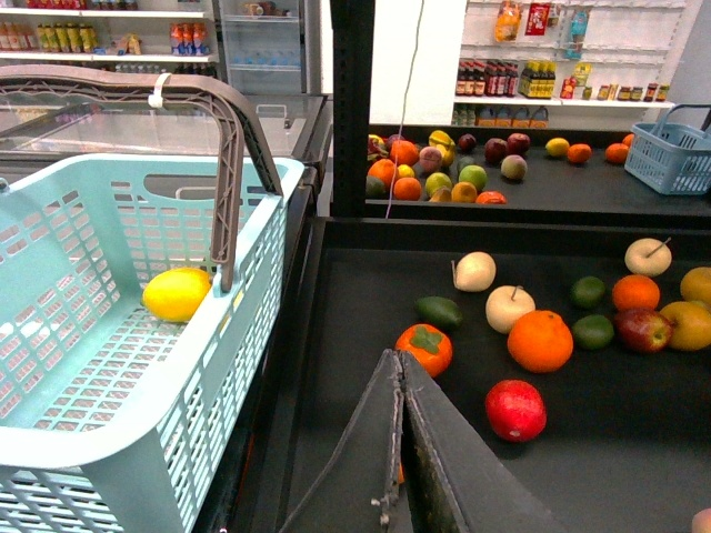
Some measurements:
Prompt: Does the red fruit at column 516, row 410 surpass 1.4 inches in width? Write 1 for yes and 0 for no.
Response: 1

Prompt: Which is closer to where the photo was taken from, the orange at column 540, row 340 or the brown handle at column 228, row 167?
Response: the brown handle

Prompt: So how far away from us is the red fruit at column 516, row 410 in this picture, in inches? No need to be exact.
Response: 22 inches

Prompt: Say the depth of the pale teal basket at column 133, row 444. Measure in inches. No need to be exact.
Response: 7 inches

